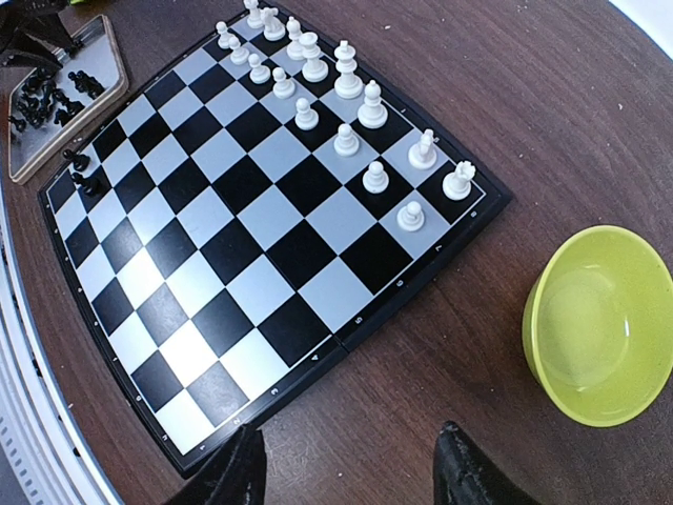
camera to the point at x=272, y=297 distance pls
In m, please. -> Looks like 0.207 meters.
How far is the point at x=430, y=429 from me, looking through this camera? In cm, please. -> About 19.7 centimeters from the camera.
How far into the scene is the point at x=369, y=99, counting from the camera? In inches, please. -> Roughly 8.1 inches from the viewpoint.
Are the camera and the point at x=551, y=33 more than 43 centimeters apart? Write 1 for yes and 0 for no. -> 0
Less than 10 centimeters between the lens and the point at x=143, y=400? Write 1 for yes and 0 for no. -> 0
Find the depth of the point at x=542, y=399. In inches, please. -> Estimated at 7.7 inches.
